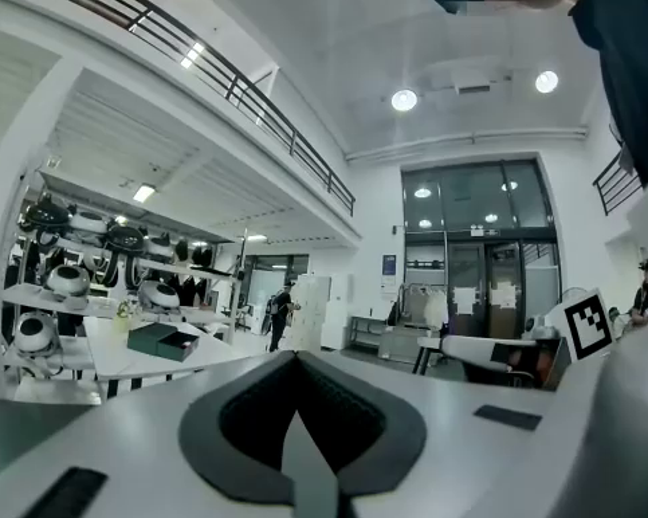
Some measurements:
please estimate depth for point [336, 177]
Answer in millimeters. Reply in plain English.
Point [336, 177] is at a depth of 4119mm.

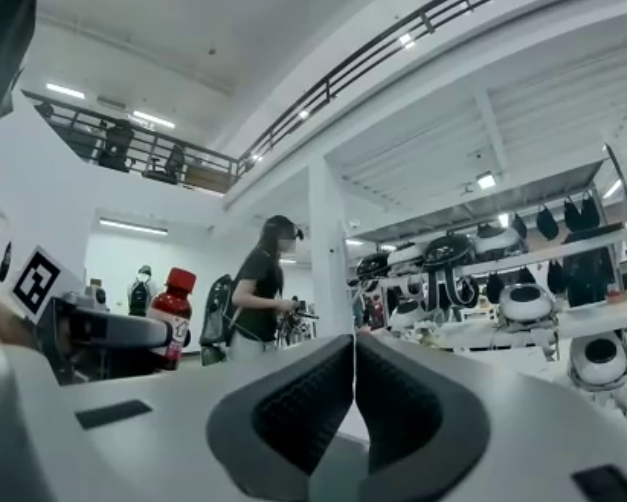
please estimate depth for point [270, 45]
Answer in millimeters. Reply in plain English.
Point [270, 45] is at a depth of 2979mm.

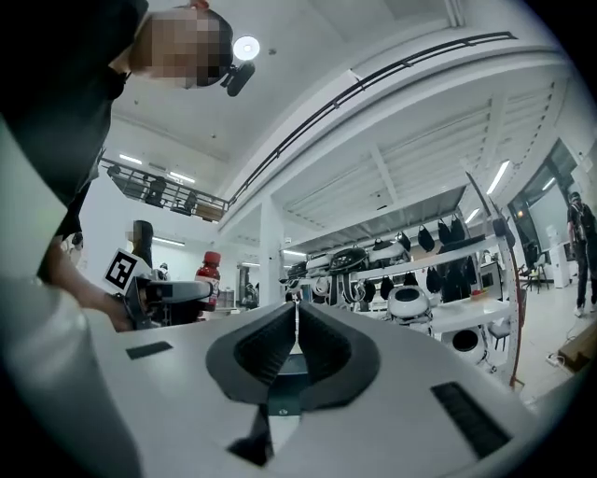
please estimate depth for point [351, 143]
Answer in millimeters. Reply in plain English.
Point [351, 143] is at a depth of 1191mm.

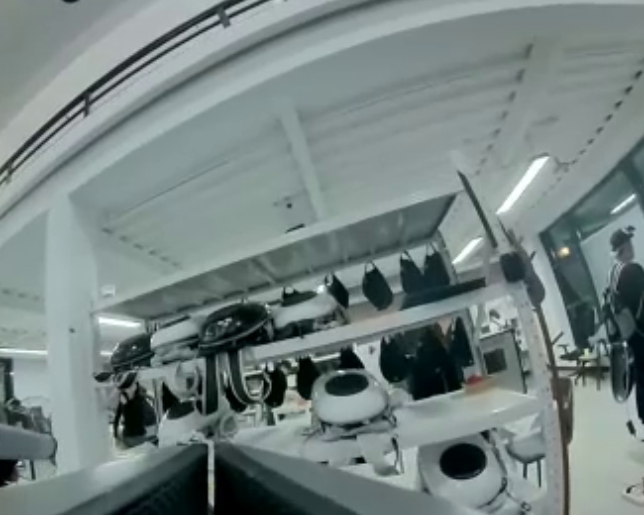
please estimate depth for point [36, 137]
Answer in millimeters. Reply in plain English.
Point [36, 137] is at a depth of 1972mm.

